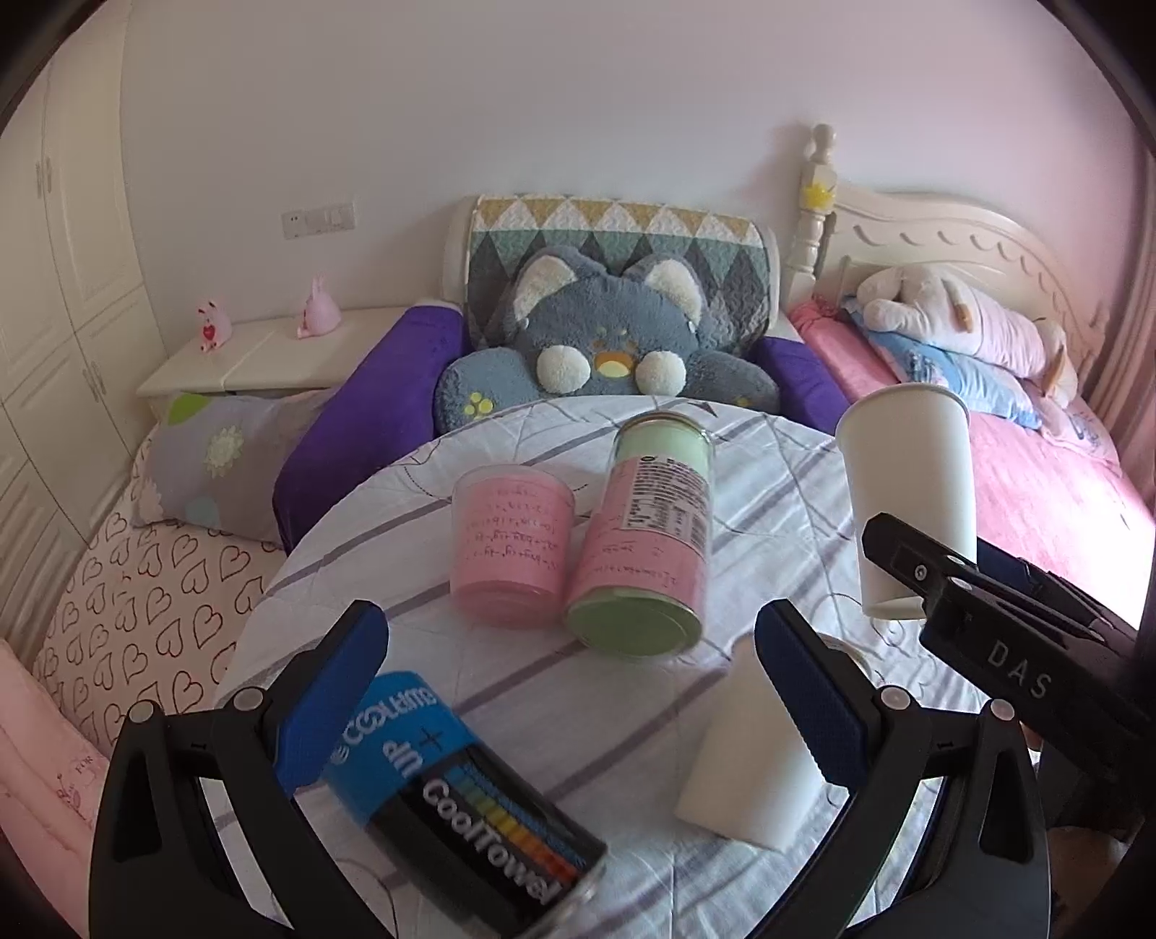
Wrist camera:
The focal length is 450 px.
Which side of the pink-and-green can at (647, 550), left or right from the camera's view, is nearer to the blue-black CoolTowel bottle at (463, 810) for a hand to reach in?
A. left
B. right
A
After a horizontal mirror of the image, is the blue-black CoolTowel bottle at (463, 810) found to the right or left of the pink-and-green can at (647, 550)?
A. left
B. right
B
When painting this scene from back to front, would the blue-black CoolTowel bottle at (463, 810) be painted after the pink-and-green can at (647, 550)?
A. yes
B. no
A
